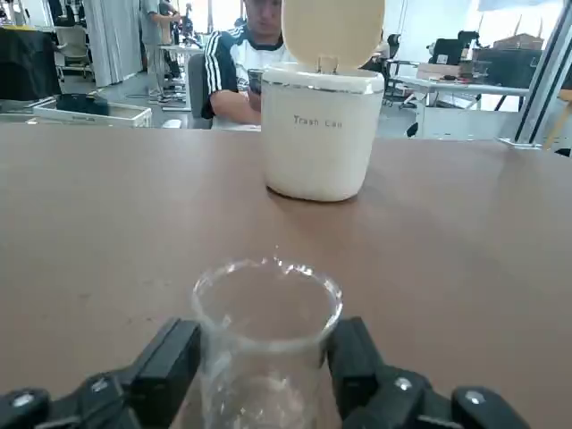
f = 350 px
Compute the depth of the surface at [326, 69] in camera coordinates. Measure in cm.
42.7 centimetres
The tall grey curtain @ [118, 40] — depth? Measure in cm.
552.5 centimetres
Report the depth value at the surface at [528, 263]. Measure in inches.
12.2 inches
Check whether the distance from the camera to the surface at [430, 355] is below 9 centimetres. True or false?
false
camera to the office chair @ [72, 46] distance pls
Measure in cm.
545.4 centimetres
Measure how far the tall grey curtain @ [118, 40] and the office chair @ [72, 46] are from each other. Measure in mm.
708 millimetres
